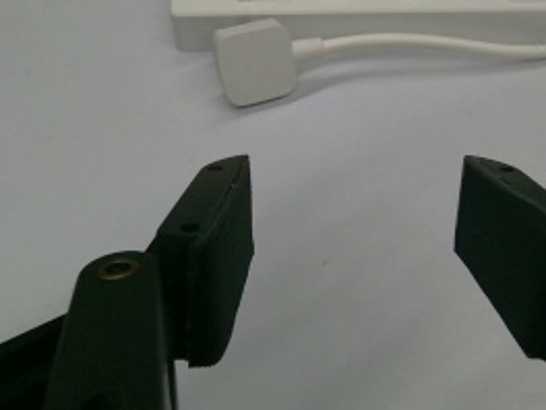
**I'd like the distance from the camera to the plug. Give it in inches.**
8.2

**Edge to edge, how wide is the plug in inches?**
1.4

